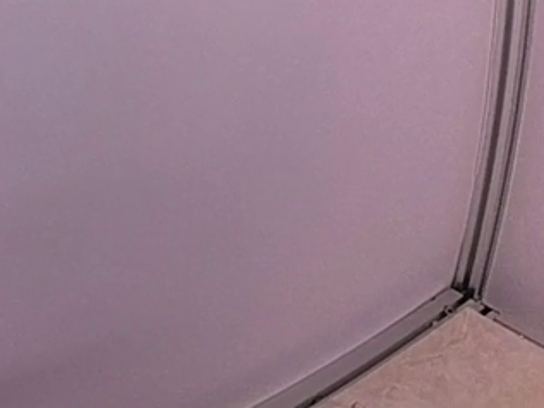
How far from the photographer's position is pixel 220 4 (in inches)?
13.14

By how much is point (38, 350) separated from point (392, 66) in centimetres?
32.4

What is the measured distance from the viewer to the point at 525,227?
24.76 inches

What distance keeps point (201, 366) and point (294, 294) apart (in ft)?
0.301

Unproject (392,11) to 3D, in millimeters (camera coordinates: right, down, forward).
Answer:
(94, -143, 438)

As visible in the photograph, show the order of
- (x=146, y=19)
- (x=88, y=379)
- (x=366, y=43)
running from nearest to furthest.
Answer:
(x=146, y=19)
(x=88, y=379)
(x=366, y=43)

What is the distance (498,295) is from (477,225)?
9.9 cm

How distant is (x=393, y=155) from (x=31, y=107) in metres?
0.307

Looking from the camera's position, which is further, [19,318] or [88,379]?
[88,379]

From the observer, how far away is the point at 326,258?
0.479 metres

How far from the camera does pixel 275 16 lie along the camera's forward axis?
0.364 metres

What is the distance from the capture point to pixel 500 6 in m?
0.545

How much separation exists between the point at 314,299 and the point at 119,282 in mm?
187

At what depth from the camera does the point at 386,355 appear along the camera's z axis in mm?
556

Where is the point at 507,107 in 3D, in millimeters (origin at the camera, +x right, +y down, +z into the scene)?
(241, -94, 583)

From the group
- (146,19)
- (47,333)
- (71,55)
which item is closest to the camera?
(71,55)

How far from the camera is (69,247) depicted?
12.56 inches

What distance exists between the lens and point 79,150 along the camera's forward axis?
304 millimetres

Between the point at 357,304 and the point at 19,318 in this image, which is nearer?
the point at 19,318

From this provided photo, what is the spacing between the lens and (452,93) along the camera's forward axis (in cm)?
52.8

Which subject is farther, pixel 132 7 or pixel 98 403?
pixel 98 403

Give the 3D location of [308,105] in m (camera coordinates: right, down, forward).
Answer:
(0.025, -0.066, 0.407)

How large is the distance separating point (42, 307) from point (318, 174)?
0.216 m
